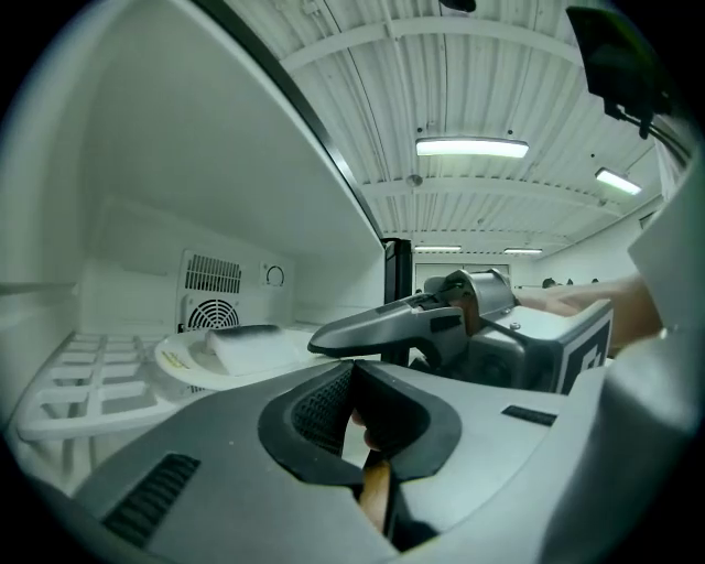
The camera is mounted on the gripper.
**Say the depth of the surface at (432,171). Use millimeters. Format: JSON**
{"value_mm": 2797}

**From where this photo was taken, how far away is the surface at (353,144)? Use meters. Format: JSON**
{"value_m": 2.398}

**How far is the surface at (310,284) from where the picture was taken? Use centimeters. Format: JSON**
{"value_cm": 37.8}

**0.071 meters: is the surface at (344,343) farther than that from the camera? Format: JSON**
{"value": true}

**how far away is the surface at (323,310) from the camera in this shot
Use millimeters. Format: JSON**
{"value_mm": 367}

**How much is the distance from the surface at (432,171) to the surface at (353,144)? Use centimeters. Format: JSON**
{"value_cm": 163.5}

